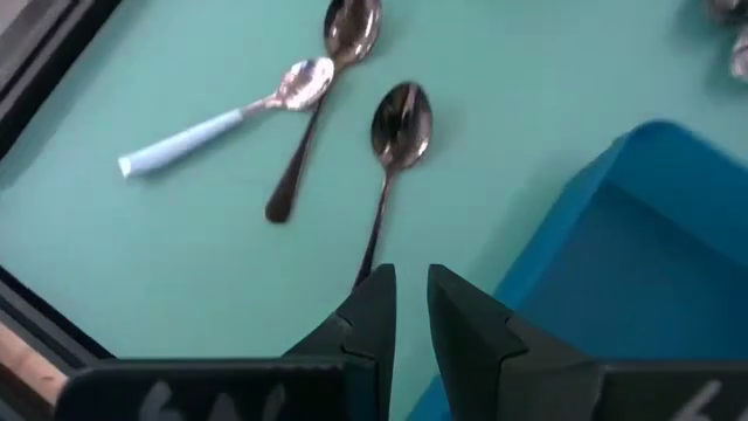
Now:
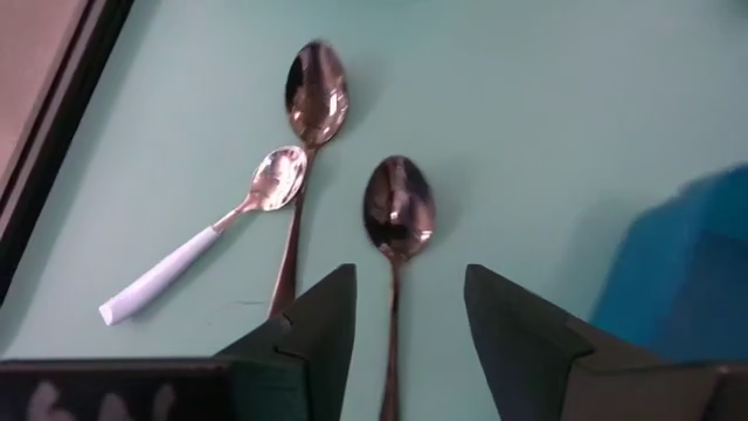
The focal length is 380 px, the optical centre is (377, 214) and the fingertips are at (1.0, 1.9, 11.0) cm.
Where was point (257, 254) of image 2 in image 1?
[272, 144]
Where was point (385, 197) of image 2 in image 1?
[394, 113]
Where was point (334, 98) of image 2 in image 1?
[371, 21]
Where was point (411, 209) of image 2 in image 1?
[415, 127]
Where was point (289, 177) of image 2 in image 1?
[315, 84]
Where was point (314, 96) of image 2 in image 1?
[355, 15]
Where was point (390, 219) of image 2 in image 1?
[396, 132]
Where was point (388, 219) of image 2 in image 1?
[394, 131]
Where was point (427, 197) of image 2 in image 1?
[429, 119]
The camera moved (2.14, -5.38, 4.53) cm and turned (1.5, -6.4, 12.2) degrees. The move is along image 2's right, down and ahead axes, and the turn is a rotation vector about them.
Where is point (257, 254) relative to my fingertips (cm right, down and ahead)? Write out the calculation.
Same point in image 1: (272, 144)
Lens distortion: small
Without the rotation = (272, 144) rotated by (-1.5, 6.4, -12.2) degrees = (306, 174)
Parallax in y = 174 − 254 = -80 px
Pixels from centre = 174 − 214 = -40 px
Depth = (focal length × move down − pixels from centre × move ahead) ÷ parallax = (380 × (-5.38) − (-40) × 4.53) ÷ (-80) = (-2044.4 − (-181.2)) ÷ (-80) = -1863.2 ÷ (-80) = 23.3 cm
Right of the camera = (x − centre x) × depth ÷ focal length = (257 − 377) × 23.3 ÷ 380 = -7.4 cm
Down from the camera = (y − centre y) × depth ÷ focal length = (254 − 214) × 23.3 ÷ 380 = 2.5 cm
Offset = (right, down, depth) − fingertips = (-7.4, 2.5, 23.3) − (1.0, 1.9, 11.0) = (-8.4, 0.6, 12.3) cm
Between the fingers? no
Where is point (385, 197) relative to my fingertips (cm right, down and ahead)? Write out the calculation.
Same point in image 1: (394, 113)
Lens distortion: small
Without the rotation = (394, 113) rotated by (-1.5, 6.4, -12.2) degrees = (416, 117)
Parallax in y = 117 − 197 = -80 px
Pixels from centre = 117 − 214 = -97 px
Depth = (focal length × move down − pixels from centre × move ahead) ÷ parallax = (380 × (-5.38) − (-97) × 4.53) ÷ (-80) = (-2044.4 − (-439.41)) ÷ (-80) = -1604.99 ÷ (-80) = 20.1 cm
Right of the camera = (x − centre x) × depth ÷ focal length = (385 − 377) × 20.1 ÷ 380 = 0.4 cm
Down from the camera = (y − centre y) × depth ÷ focal length = (197 − 214) × 20.1 ÷ 380 = -0.9 cm
Offset = (right, down, depth) − fingertips = (0.4, -0.9, 20.1) − (1.0, 1.9, 11.0) = (-0.6, -2.8, 9.1) cm
Between the fingers? no
